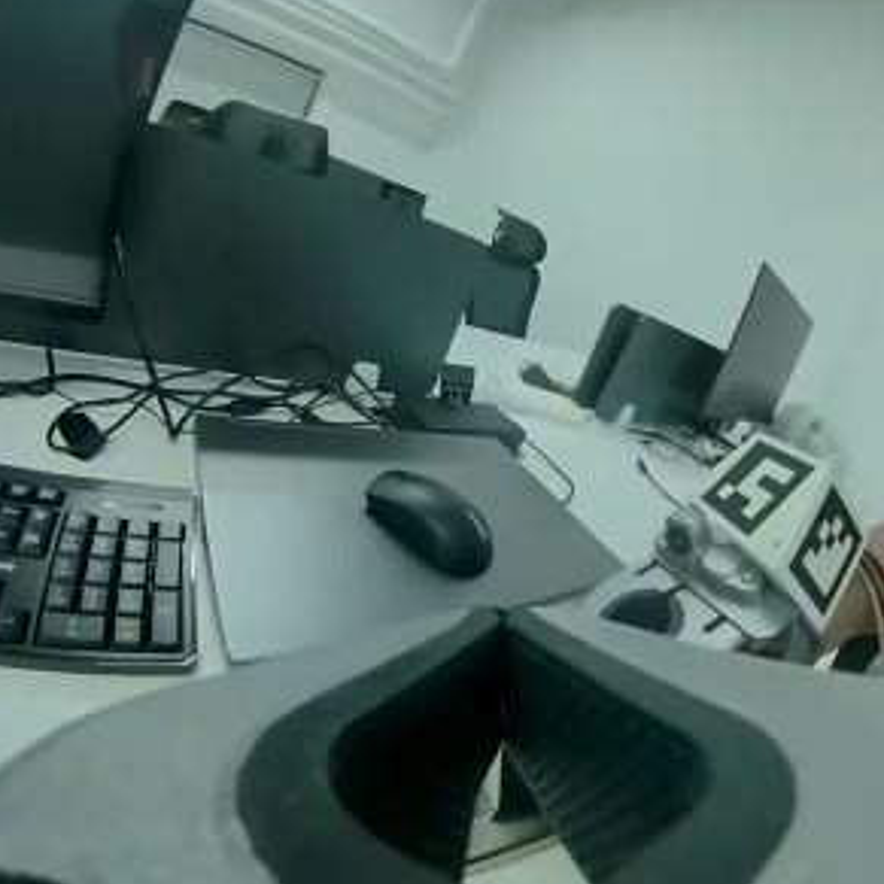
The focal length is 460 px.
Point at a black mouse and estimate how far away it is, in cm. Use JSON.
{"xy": [414, 508], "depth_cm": 34.5}
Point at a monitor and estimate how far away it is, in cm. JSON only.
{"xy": [773, 335], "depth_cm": 109.1}
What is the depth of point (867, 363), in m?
1.358
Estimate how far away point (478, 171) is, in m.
3.084
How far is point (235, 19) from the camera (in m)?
2.328
